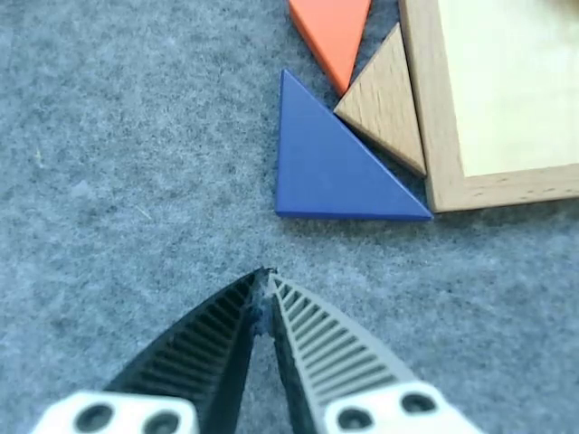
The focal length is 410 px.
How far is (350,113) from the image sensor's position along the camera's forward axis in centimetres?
12.1

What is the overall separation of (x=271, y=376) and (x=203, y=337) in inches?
1.65

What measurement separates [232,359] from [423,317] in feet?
0.207

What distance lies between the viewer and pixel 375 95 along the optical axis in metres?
0.121

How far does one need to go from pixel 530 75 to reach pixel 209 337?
117 millimetres

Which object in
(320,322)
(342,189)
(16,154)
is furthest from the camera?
(16,154)

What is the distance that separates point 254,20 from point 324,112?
4.1 centimetres

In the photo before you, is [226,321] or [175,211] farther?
[175,211]

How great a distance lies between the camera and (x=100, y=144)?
137 mm

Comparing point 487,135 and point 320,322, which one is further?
point 487,135

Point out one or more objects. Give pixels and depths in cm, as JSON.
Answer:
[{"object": "blue triangle", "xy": [329, 172], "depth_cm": 12.0}]

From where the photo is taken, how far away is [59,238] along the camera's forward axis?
138mm

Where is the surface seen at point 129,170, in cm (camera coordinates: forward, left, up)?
(13.6, 5.3, 1.5)

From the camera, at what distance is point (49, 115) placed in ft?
0.458

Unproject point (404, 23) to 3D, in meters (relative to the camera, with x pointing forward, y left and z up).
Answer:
(0.123, -0.035, 0.057)

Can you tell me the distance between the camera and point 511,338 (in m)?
0.123

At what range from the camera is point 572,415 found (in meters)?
0.121

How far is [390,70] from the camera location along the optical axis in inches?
4.76
